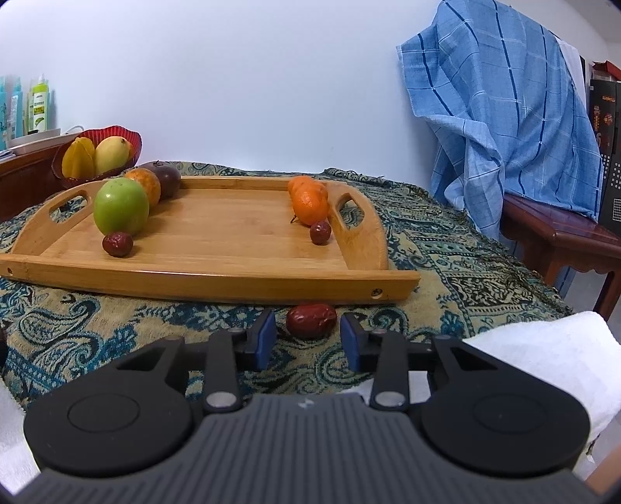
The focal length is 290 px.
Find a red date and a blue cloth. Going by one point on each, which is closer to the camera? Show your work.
Red date: pixel (307, 321), depth: about 16.9 cm
Blue cloth: pixel (488, 77), depth: about 53.0 cm
Depths: 16.9 < 53.0
Closer: red date
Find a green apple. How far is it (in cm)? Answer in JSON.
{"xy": [121, 202], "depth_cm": 21.7}
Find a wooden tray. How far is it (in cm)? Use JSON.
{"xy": [223, 242], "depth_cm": 25.3}
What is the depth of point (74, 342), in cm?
14.0
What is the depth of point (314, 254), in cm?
24.8
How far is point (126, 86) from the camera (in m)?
0.599
